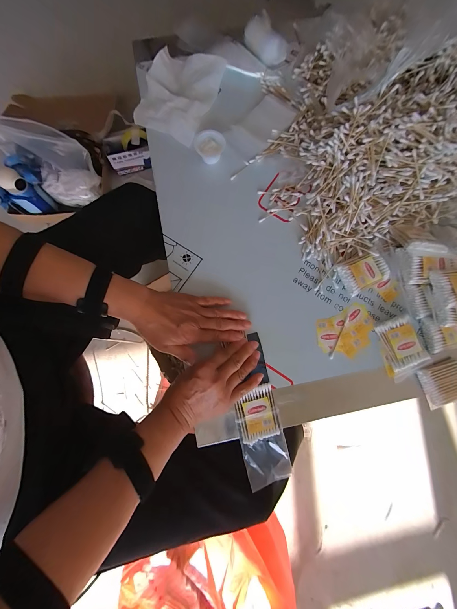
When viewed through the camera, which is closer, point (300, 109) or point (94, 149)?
point (300, 109)

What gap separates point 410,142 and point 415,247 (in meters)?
0.16

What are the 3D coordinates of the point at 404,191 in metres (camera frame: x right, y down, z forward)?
(0.283, -0.181, 0.387)

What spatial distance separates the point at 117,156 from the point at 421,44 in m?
0.87

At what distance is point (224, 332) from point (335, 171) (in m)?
0.31

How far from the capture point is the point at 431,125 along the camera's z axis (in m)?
0.36

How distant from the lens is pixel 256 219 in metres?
0.42

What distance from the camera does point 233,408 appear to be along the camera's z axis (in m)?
0.36

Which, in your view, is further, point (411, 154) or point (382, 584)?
point (382, 584)

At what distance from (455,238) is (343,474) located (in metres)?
0.75

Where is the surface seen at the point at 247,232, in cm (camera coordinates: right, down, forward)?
(3.4, -12.7, 42.6)

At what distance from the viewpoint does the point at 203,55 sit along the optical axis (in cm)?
45.9

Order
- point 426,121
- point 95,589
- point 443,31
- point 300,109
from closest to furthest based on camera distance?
1. point 443,31
2. point 426,121
3. point 300,109
4. point 95,589

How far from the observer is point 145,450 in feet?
0.91

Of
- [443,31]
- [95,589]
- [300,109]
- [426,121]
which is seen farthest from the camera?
[95,589]

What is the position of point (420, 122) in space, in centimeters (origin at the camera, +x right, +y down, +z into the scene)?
(28.2, -26.7, 35.4)

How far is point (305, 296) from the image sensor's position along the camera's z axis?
0.40 metres

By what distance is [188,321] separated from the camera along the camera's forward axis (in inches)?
13.95

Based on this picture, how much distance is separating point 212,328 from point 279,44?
1.761 ft

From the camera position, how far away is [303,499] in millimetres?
731

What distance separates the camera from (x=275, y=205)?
16.83 inches

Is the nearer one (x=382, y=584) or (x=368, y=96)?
(x=368, y=96)

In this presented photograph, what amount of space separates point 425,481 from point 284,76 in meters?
1.13
